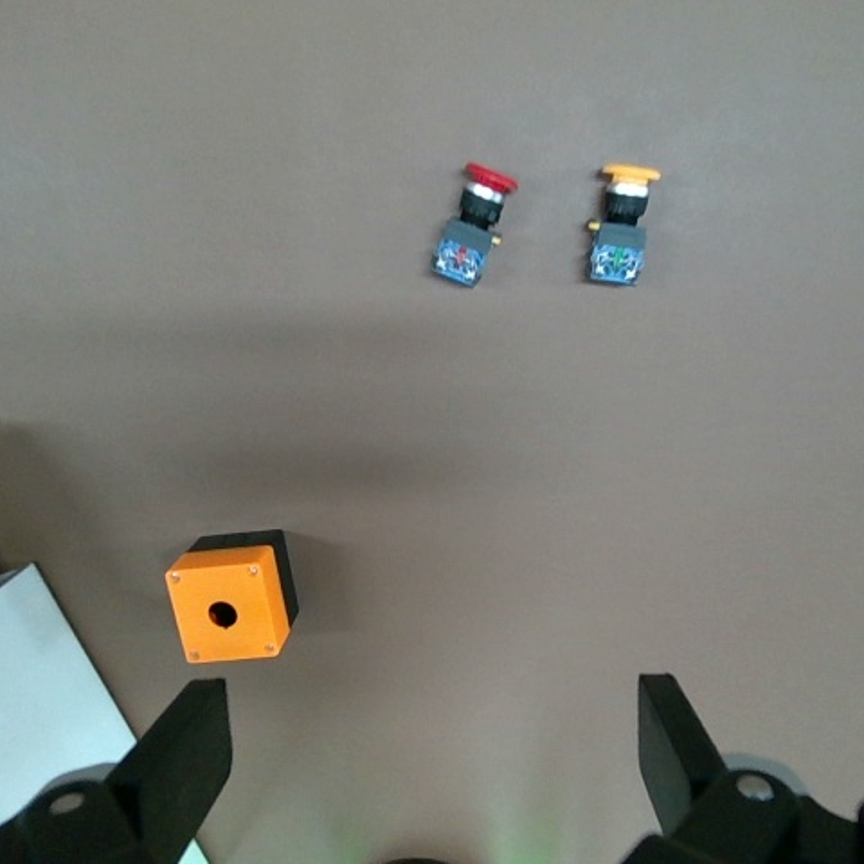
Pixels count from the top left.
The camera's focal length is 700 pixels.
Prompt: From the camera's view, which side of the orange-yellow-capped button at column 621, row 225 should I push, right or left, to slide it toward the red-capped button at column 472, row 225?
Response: right

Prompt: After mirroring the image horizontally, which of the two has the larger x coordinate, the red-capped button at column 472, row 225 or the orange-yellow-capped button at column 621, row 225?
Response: the red-capped button

